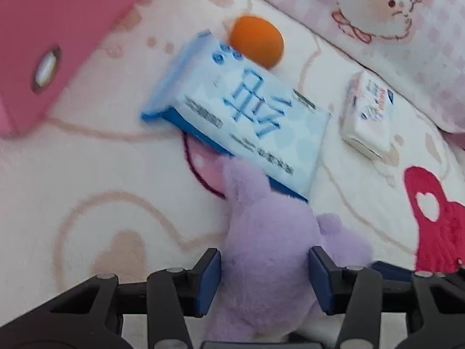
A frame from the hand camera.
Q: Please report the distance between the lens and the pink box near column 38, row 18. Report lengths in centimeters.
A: Estimated at 8.9cm.
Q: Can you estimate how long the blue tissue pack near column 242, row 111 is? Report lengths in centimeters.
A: Around 12.0cm, longest side.
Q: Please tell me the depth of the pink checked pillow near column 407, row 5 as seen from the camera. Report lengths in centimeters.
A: 27.2cm.
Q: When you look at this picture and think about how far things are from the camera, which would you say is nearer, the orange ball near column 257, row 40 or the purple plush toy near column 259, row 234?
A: That's the purple plush toy.
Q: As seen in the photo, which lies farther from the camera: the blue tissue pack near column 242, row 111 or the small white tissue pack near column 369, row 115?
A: The farther one is the small white tissue pack.
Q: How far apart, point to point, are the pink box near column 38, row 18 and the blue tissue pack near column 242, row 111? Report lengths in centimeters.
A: Around 13.3cm.
